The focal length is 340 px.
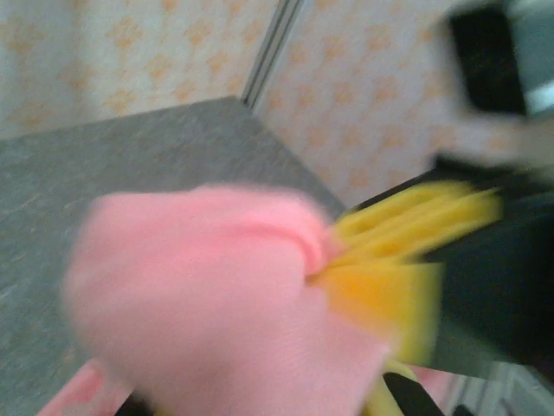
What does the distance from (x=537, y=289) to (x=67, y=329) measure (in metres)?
0.445

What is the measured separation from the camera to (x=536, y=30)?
99 millimetres

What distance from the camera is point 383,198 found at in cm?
13.4

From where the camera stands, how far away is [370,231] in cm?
11.9

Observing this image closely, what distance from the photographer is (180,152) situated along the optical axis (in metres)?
0.642

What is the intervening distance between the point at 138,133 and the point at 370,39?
0.471 meters

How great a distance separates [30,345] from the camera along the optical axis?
14.50 inches

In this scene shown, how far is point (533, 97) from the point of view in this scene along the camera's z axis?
0.109 m

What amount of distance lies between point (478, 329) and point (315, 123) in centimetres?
72.7

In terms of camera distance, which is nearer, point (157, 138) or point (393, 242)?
point (393, 242)

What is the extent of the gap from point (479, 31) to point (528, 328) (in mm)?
100

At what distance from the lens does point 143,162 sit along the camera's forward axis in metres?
0.590

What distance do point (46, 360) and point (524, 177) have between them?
1.482ft

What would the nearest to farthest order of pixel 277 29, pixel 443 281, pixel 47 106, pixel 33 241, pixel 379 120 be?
pixel 443 281
pixel 33 241
pixel 47 106
pixel 379 120
pixel 277 29

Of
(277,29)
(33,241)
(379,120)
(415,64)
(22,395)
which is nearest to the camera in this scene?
(22,395)

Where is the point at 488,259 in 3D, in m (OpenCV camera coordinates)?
(0.061, 0.014, 0.095)

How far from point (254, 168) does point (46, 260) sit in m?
0.398

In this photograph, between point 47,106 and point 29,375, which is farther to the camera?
point 47,106

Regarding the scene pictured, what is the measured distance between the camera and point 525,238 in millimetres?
95

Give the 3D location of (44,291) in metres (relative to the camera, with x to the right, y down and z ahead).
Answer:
(-0.275, 0.100, 0.406)

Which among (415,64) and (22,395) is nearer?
(22,395)

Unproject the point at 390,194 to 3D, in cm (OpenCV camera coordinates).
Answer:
(4.7, -0.6, 13.6)

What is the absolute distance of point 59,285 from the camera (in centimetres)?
41.7
